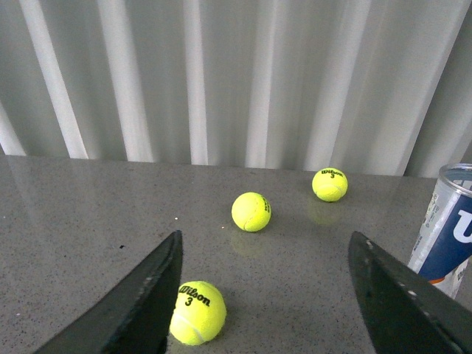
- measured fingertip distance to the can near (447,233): 0.27 m.
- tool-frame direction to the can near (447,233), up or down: Down.
